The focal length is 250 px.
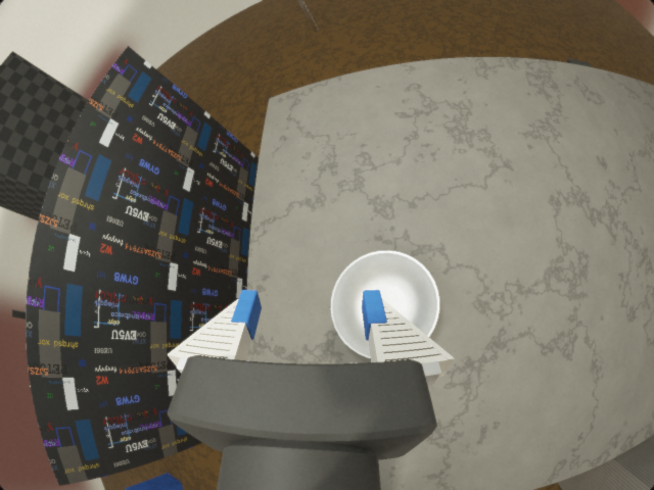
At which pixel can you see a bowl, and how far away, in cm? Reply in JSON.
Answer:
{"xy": [394, 287], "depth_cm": 40.4}

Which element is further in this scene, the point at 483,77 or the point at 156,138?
the point at 156,138

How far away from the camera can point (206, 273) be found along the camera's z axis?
67.5 cm

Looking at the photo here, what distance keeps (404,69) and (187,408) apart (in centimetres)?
71.1

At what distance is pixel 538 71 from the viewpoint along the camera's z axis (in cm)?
37.7

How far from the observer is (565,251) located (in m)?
0.30

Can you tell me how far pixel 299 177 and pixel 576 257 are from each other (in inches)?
22.98

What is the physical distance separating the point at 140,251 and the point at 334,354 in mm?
480

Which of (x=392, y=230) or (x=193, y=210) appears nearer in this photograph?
(x=392, y=230)

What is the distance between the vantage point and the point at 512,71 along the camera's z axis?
15.95 inches

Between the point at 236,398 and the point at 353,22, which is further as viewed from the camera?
the point at 353,22

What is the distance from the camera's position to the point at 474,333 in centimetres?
34.2

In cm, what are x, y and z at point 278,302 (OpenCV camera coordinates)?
(-9.5, 11.2, 47.7)

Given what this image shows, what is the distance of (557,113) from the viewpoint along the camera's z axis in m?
0.35

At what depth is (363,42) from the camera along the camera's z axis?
4.826ft

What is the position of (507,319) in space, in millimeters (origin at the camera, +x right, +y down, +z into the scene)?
(293, 121, 326)

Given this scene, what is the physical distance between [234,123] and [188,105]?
4.032 feet

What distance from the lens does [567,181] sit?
12.68 inches
